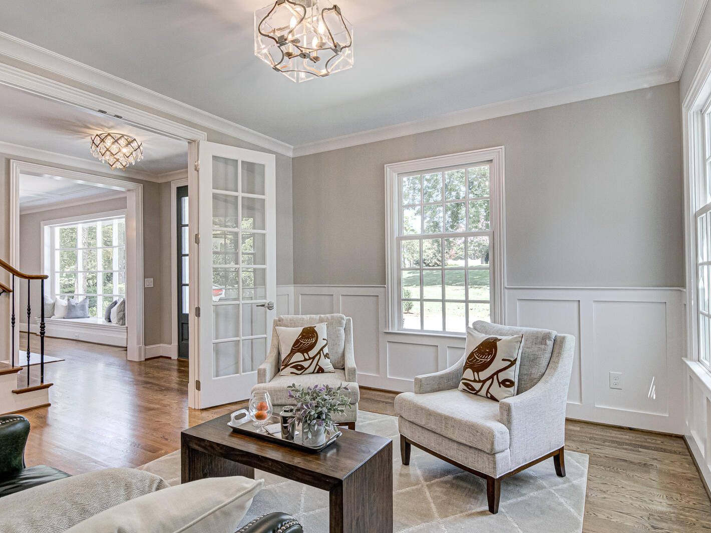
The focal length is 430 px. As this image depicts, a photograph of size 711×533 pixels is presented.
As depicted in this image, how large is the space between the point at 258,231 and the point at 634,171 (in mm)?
3156

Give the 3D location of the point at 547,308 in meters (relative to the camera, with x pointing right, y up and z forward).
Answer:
(1.55, -0.34, 3.50)

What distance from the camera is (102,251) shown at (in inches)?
297

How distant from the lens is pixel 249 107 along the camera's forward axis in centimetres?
370

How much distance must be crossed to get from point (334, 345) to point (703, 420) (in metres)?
2.33

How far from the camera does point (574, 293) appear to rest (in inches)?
133

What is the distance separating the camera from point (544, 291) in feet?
11.5

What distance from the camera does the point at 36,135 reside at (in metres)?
4.34

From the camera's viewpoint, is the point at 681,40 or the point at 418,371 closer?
the point at 681,40

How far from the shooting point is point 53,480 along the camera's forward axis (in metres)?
1.49

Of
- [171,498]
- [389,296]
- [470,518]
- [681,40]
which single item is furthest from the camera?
[389,296]

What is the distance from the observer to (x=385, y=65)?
3.01 m

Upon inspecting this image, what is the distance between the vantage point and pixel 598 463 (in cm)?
265

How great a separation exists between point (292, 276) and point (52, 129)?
2814 mm

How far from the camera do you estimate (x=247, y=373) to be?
402 cm

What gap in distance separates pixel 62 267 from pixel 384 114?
294 inches

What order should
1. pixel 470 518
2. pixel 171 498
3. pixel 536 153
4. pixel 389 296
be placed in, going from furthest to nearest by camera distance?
pixel 389 296 → pixel 536 153 → pixel 470 518 → pixel 171 498

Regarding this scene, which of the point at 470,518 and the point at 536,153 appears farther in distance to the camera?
the point at 536,153

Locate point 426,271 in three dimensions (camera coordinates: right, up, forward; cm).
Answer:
(68, -5, 412)

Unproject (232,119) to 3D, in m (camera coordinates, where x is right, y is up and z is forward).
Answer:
(-1.16, 1.37, 3.98)

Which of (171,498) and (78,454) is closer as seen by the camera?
(171,498)

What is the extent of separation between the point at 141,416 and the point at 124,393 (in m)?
0.85

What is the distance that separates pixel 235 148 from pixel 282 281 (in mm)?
1559
